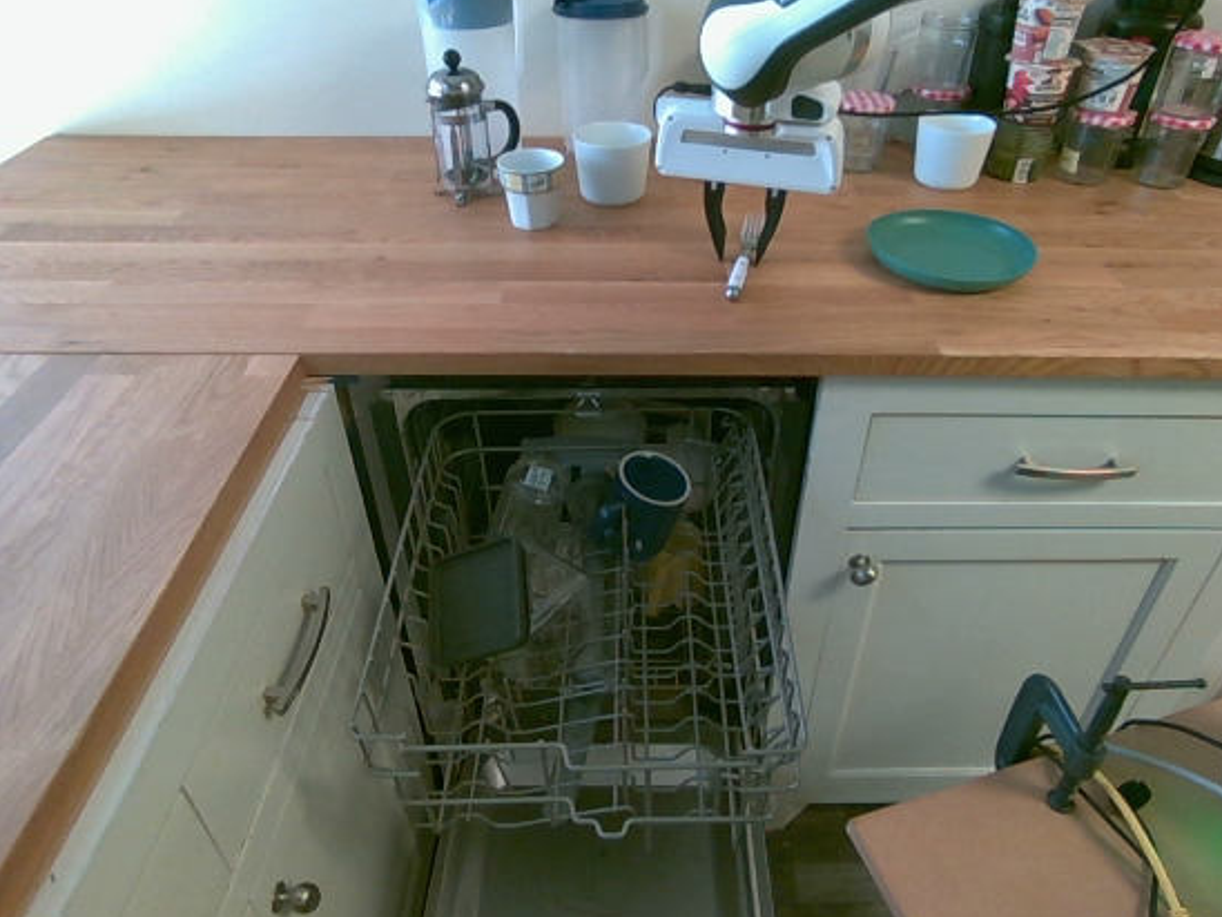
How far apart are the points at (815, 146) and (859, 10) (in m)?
0.256
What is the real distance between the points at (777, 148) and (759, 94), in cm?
17.9
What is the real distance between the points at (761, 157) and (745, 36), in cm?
21.7
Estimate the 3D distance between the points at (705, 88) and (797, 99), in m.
0.104
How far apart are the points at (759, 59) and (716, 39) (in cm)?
4.3
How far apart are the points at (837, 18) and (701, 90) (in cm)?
27.1
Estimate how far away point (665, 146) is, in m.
0.945
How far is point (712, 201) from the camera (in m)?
0.976
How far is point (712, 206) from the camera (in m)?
0.980
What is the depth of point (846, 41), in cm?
74.8
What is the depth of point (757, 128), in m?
0.892
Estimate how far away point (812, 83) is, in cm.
76.8
